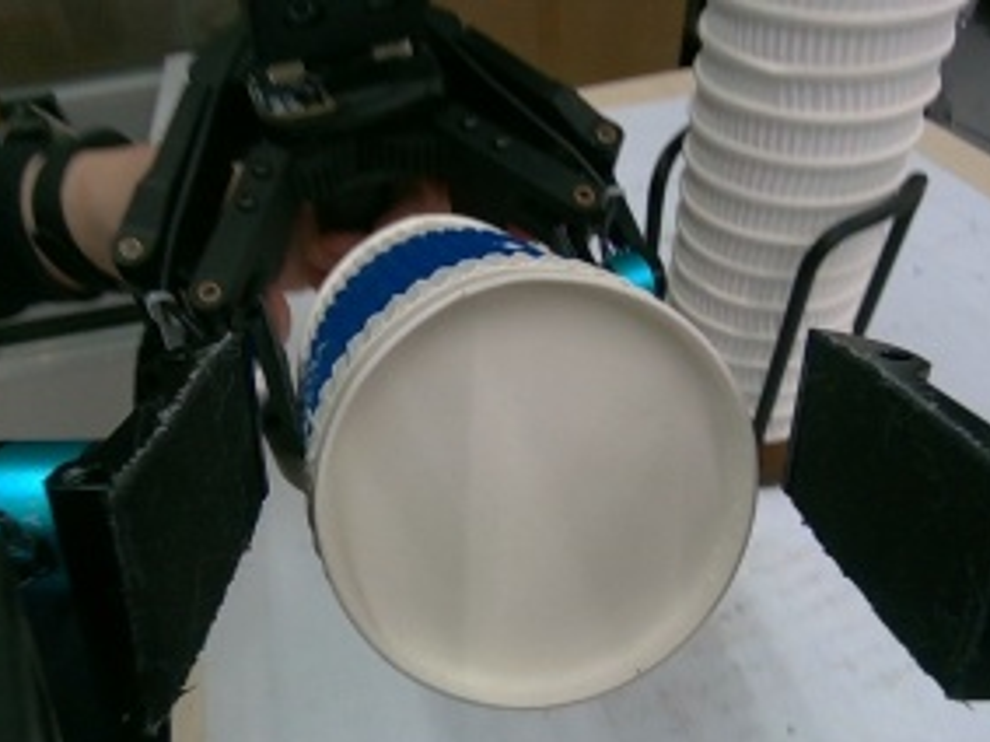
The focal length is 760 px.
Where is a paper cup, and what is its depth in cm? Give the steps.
Position in the image: (533, 505)
Endpoints: (433, 684), (589, 267)
Size in the image = √((589 - 433)² + (684 - 267)²) = 445 px
Physical size ≈ 5.7 cm
Distance from the camera = focal length · physical size / size in the image = 760 · 5.7 / 445 = 9.7 cm
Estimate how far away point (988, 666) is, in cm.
7.7
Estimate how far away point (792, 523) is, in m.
0.32
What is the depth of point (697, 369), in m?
0.09
